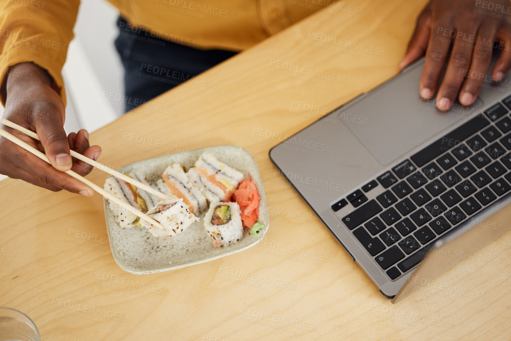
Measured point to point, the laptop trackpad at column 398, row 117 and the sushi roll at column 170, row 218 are 275 millimeters apart.
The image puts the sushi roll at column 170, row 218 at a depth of 523 millimeters.
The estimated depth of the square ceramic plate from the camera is 558 millimeters.
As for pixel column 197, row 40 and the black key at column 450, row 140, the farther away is pixel column 197, row 40.
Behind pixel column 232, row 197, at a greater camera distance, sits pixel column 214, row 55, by 236 millimeters.
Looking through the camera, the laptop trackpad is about 609 millimeters away.
